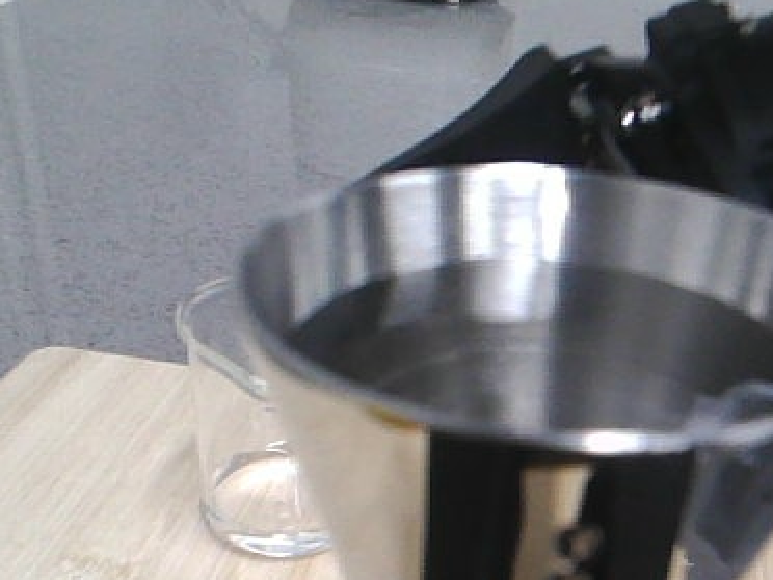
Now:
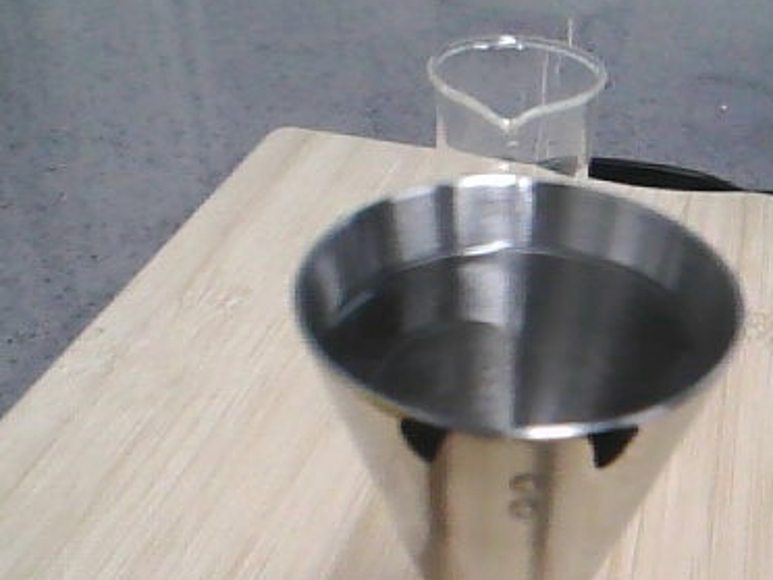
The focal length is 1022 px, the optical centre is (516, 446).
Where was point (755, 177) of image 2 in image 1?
hidden
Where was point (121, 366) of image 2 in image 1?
out of view
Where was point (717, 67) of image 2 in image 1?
hidden
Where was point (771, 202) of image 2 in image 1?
hidden
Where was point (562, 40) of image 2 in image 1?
hidden
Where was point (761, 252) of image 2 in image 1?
hidden
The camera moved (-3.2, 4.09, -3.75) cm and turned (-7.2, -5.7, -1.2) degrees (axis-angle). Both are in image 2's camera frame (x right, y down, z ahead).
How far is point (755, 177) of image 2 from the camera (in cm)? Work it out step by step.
Match in image 1: hidden, so can't triangulate
Depth ~ 41.6 cm
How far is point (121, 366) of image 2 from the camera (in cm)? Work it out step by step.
Match in image 1: out of view, so can't triangulate
Depth ~ 27.7 cm
